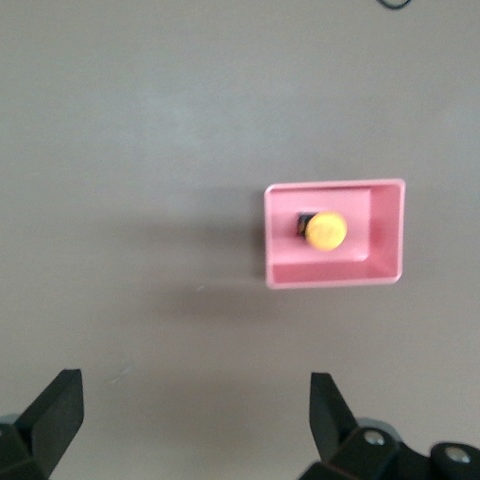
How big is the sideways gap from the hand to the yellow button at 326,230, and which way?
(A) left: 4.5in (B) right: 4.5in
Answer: B
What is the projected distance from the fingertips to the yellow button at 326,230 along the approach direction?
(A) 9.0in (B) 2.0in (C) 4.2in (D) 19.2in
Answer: A
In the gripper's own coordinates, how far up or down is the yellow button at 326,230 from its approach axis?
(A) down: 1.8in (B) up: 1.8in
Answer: B
